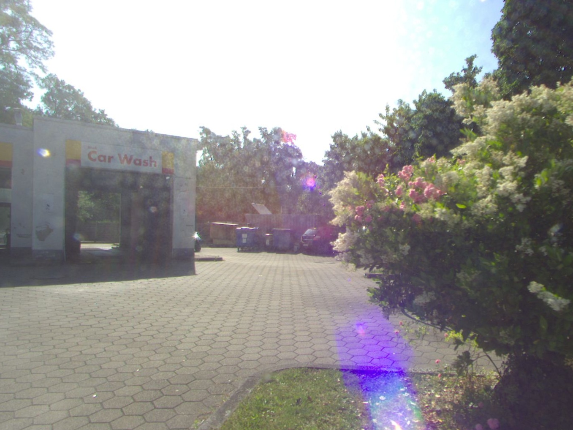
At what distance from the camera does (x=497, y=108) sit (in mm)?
2546

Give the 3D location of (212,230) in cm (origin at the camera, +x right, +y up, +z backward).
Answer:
(-520, -109, -3035)

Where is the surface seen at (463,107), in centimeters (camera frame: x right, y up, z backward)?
(129, 75, -293)

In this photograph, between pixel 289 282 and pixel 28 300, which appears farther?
pixel 289 282

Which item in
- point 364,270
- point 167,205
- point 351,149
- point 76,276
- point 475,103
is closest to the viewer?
point 475,103

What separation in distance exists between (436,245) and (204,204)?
77.3m

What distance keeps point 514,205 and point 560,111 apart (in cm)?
60

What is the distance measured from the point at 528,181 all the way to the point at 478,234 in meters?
0.38

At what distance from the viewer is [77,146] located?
14.7 metres

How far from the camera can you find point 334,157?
26319 millimetres

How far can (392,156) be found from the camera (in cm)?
2269

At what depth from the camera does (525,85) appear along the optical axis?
7.14 feet

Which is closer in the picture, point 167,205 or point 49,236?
point 49,236

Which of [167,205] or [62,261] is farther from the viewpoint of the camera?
[167,205]

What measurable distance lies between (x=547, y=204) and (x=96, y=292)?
7883 millimetres

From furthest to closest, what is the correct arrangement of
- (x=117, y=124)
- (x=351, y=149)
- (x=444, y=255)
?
(x=351, y=149) > (x=117, y=124) > (x=444, y=255)

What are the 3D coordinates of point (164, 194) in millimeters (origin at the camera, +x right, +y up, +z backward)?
(-5392, 894, -19288)

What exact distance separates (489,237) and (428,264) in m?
0.41

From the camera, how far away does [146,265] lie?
1255 centimetres

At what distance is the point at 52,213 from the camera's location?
14410 mm

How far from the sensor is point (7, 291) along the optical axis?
817 cm

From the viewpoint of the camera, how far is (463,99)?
2.97m

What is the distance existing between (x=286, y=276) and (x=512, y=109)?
8565 millimetres
